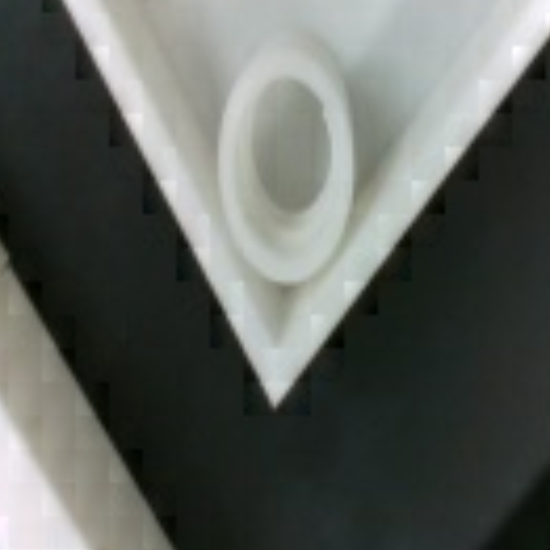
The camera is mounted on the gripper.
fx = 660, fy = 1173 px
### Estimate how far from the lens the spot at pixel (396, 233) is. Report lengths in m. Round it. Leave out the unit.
0.15

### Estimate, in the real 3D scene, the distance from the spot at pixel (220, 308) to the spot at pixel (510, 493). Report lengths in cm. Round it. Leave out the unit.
9

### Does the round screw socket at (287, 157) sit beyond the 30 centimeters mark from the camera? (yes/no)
No

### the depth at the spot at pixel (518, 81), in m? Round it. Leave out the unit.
0.18

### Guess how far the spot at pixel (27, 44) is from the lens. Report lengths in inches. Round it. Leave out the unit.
7

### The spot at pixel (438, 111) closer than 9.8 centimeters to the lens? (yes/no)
No

